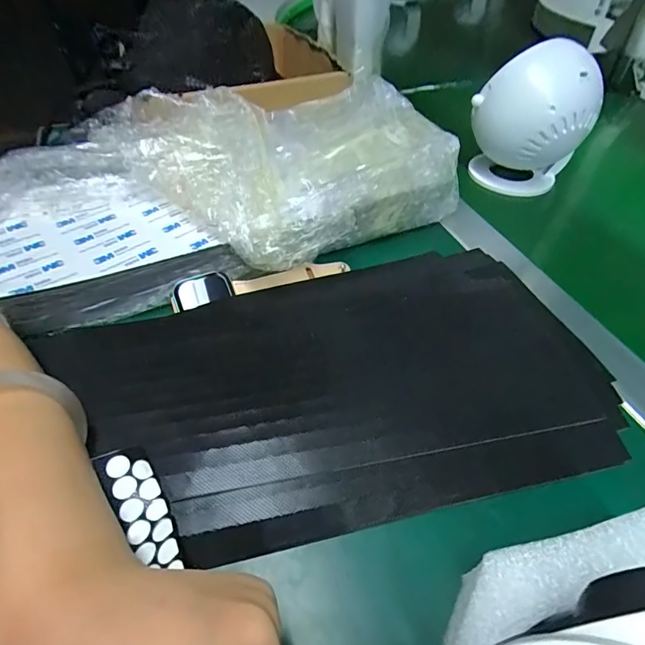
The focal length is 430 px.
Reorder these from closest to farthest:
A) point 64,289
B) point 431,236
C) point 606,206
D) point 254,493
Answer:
1. point 254,493
2. point 64,289
3. point 431,236
4. point 606,206

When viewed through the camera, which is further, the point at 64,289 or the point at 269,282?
the point at 269,282

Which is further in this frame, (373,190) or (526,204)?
(526,204)

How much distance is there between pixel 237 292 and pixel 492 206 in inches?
25.72

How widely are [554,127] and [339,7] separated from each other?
269 mm

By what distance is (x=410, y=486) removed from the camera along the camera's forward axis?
21.6cm

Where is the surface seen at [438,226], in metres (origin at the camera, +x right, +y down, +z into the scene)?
(0.103, -0.086, 0.383)

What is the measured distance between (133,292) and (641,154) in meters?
0.801

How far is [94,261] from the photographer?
283mm

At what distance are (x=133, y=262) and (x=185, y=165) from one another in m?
0.086

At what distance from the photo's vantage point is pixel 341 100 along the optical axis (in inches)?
15.51

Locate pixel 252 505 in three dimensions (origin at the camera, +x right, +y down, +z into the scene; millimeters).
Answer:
(-34, 88, 206)

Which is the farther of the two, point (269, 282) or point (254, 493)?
point (269, 282)

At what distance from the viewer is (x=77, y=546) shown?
14.0 centimetres

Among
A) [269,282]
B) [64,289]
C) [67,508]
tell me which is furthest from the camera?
[269,282]

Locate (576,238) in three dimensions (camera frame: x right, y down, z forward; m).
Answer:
(0.475, -0.157, 0.805)

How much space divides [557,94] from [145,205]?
0.346 m

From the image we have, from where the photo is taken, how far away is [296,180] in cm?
34.4

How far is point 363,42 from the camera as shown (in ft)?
1.516

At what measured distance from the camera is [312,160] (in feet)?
1.147

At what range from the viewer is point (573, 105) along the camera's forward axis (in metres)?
0.362

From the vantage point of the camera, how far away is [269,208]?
314 mm

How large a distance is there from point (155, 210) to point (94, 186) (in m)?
0.051
